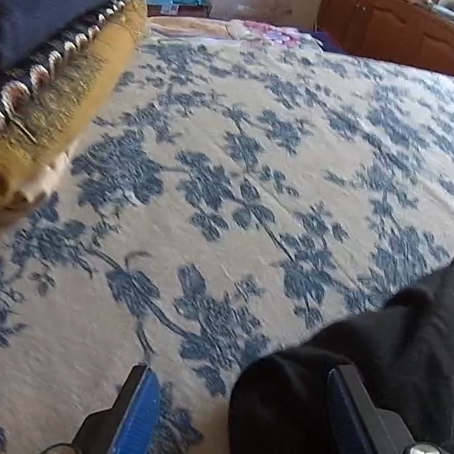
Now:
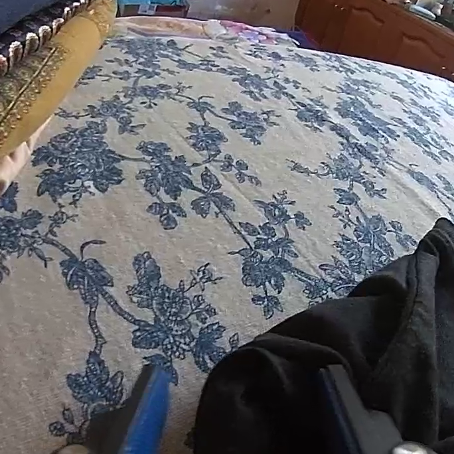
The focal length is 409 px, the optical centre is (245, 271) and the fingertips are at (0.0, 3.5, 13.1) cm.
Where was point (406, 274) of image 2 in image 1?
[443, 289]
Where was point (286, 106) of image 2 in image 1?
[319, 114]
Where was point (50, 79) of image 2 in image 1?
[89, 89]
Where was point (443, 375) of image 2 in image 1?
out of view
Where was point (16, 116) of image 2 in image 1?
[58, 127]
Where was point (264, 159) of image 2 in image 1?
[300, 170]
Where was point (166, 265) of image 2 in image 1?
[210, 277]
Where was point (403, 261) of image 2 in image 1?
[437, 272]
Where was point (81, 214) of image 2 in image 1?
[124, 225]
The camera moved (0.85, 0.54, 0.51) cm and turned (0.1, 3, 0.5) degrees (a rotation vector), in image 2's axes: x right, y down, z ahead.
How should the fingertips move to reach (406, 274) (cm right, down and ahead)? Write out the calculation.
In image 1: (443, 289)
Lens distortion: too large to triangulate
Depth ≈ 14.9 cm
Right of the camera ≈ 6.2 cm
Down from the camera ≈ 0.1 cm
Offset = (right, down, depth) - fingertips = (6.2, 0.1, 14.9) - (0.0, 3.5, 13.1) = (6.2, -3.4, 1.8) cm
Would closing now pinch that exact spot? no
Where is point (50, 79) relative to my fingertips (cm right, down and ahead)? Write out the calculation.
In image 1: (89, 89)
Lens distortion: too large to triangulate
Depth ≈ 17.4 cm
Right of the camera ≈ -9.9 cm
Down from the camera ≈ -9.7 cm
Offset = (right, down, depth) - fingertips = (-9.9, -9.7, 17.4) - (0.0, 3.5, 13.1) = (-9.9, -13.2, 4.3) cm
Would closing now pinch that exact spot? no
